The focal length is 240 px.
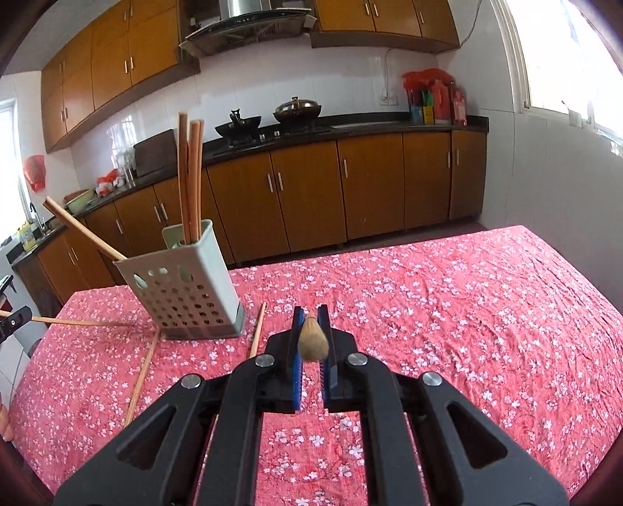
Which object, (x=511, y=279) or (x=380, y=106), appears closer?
(x=511, y=279)

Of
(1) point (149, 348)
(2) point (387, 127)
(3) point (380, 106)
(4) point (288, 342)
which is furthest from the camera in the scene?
(3) point (380, 106)

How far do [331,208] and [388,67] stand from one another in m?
1.342

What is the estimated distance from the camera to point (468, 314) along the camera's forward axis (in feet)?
0.850

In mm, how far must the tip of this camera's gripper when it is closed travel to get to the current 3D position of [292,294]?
226

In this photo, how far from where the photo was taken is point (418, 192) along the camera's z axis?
1447mm

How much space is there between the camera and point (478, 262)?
34.4 cm

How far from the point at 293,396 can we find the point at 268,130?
169.0 centimetres

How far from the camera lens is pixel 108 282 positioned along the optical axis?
142.5 centimetres

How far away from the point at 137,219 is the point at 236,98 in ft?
3.728

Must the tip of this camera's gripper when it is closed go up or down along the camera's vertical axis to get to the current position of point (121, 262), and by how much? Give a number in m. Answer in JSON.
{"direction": "up", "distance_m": 0.025}

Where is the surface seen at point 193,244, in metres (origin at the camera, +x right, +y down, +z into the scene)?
(-0.114, -0.009, 0.214)

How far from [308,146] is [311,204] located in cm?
35.0

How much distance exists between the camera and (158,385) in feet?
0.734

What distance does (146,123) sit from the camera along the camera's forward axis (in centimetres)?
144.0

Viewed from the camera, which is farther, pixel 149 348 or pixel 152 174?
pixel 152 174

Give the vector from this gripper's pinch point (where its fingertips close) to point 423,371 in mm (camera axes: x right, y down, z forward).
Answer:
(116, 87, 80)

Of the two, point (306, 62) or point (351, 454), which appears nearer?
point (351, 454)

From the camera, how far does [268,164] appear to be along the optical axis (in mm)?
1265

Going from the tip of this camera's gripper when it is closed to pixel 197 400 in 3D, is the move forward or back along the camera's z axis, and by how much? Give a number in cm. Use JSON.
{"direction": "back", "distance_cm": 7.2}

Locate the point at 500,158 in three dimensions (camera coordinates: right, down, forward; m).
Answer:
(1.334, -0.667, 1.206)

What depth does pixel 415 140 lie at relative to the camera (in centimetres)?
126.5

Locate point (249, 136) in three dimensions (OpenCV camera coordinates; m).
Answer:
(-0.400, -0.753, 1.388)

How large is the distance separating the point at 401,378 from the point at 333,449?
155mm

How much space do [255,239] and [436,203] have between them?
1.259 metres

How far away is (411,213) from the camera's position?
5.012 ft

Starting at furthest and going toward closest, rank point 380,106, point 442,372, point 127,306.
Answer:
point 380,106, point 127,306, point 442,372
